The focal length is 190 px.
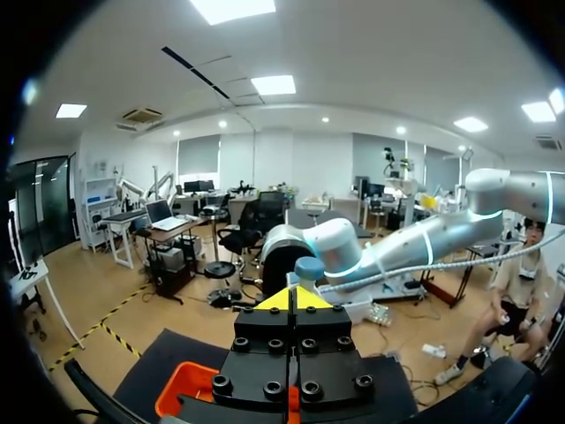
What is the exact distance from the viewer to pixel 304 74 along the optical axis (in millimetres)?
1928

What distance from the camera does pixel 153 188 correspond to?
7.678ft

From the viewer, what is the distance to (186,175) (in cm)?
520.3

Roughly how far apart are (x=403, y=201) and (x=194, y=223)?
4.324 metres

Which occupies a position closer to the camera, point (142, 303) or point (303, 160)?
point (142, 303)

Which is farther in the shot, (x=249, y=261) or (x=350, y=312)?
(x=249, y=261)

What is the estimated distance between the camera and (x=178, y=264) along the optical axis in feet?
6.717

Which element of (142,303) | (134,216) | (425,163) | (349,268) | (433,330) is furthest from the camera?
(425,163)

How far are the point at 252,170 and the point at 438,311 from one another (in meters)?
5.062

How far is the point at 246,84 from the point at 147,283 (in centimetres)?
303.4

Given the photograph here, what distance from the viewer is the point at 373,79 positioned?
5.792 feet

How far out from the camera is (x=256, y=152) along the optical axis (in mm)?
4859

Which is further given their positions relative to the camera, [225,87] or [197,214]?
[197,214]

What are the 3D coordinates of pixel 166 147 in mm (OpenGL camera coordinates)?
(-3919, 2313, -4600)

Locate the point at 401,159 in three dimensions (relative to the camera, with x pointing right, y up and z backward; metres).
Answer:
(1.163, 0.649, -1.666)

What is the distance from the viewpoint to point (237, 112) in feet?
10.180

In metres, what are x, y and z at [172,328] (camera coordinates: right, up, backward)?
(-1.025, -0.928, -1.182)

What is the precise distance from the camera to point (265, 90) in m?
2.323

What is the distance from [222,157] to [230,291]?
4.359 m

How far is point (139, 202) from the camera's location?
8.184 ft

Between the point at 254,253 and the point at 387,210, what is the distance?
11.820 ft

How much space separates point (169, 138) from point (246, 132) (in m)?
2.429

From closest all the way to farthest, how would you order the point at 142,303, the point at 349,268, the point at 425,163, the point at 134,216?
1. the point at 349,268
2. the point at 142,303
3. the point at 134,216
4. the point at 425,163
